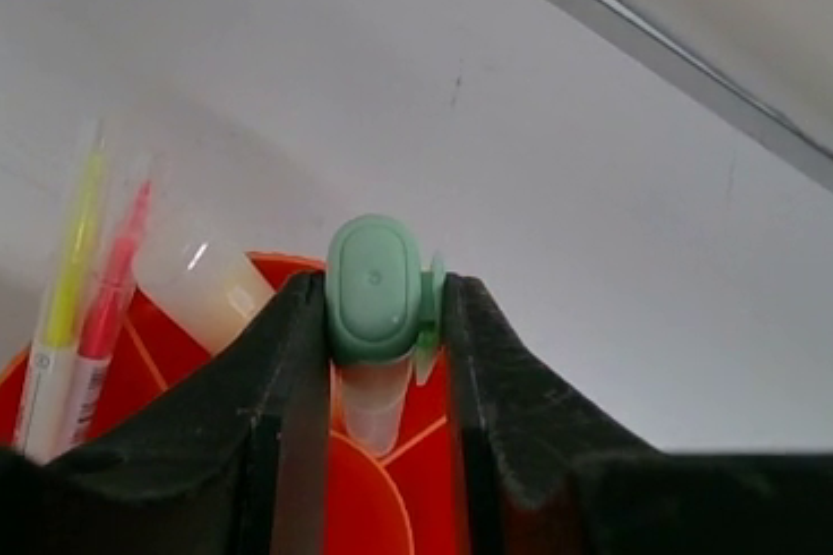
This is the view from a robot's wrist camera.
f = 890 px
Nudging the pink pen at 118,272 so it sits nearer the image's vertical centre line means moving it which way, right or left?
right
Would a camera move just long enough to touch the pale green pen at 381,286 be too short to touch the pink pen at 118,272?
yes
Which of the pink pen at 118,272 or the pale green pen at 381,286 could the wrist camera touch with a longer straight move?
the pink pen
Would the pink pen at 118,272 be left of centre in a horizontally flipped copy of this image?
no
Passing an item from the spot of the yellow pen at 78,254 to the spot of the pale green pen at 381,286, which image direction does it move: left or right?
right
From the wrist camera's view, which side of the yellow pen at 78,254 faces away from the gripper: left or right?
left
